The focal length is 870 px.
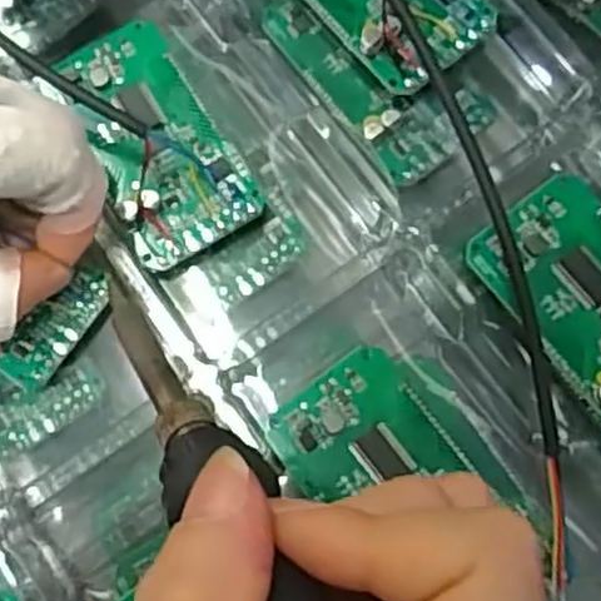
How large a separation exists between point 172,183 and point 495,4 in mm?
112

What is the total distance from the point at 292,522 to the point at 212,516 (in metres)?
0.015

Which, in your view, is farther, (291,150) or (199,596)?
(291,150)

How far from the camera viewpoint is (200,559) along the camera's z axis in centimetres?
14.0

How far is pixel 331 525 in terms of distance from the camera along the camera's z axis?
0.483 feet

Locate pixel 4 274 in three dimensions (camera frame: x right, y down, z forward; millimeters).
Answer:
(-76, -7, 217)

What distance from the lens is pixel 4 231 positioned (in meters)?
0.235

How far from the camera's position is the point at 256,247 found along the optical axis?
264mm

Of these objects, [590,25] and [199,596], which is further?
[590,25]

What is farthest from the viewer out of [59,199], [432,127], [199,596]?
[432,127]

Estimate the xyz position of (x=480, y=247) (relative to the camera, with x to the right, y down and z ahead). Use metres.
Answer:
(0.051, -0.015, 0.252)

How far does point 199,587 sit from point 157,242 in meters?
0.130

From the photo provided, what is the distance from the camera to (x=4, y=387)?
0.251 meters

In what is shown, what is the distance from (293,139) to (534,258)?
8.5cm

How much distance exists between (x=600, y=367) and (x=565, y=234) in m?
0.039

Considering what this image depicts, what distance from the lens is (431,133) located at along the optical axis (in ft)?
0.900

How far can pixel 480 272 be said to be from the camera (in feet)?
0.823

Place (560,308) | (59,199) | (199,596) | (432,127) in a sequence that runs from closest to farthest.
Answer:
(199,596), (59,199), (560,308), (432,127)

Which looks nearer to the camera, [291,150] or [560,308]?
[560,308]

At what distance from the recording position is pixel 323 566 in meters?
0.147

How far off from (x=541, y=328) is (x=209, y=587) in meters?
0.143

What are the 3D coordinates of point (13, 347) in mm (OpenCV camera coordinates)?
(-82, 13, 241)

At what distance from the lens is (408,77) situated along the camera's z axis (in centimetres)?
26.3
